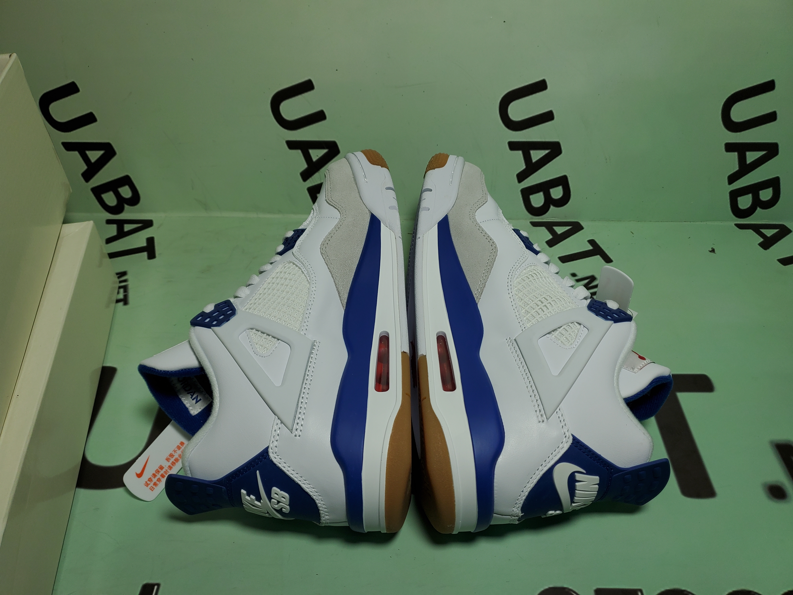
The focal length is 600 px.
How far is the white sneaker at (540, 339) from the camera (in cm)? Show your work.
Edge pixels: (459, 157), (459, 532)
True size parallel to the image plane: about 26.0 cm
Size in pixels = 532 - 157 = 375 px
Distance = focal length * true size / size in pixels = 600 * 26.0 / 375 = 41.6 cm
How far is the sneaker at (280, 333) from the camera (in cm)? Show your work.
Edge pixels: (359, 151), (359, 532)
True size parallel to the image plane: about 26.2 cm
Size in pixels = 532 - 151 = 381 px
Distance = focal length * true size / size in pixels = 600 * 26.2 / 381 = 41.3 cm
